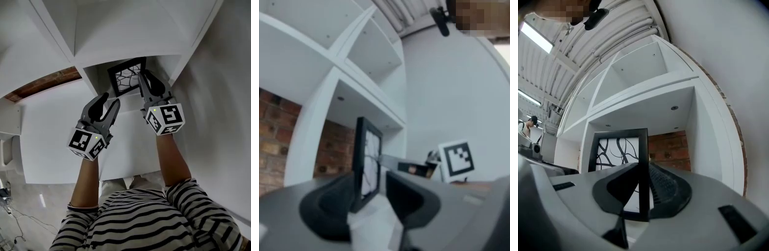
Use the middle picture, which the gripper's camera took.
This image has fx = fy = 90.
Q: Which has more distance from the camera: pixel (391,136) or pixel (434,66)?
A: pixel (434,66)
Q: In this picture, how far from the camera is pixel (359,168)?
A: 12.6 centimetres
Q: Roughly how far is pixel (322,162) from pixel (454,108) in the actual scene?
A: 79.7 centimetres
Q: How far back from the lens is pixel (454,108)?
A: 54.1 centimetres
Q: For this image, determine the depth of pixel (322,162).
A: 33.1 centimetres
Q: Estimate the distance between the camera and pixel (319,110).
A: 8.8 centimetres
Q: Is distance camera to pixel (309,162) smaller than 4 centimetres?
A: no
Q: Measure the straight-line distance from pixel (359,168) to pixel (434,66).
A: 92.5 centimetres
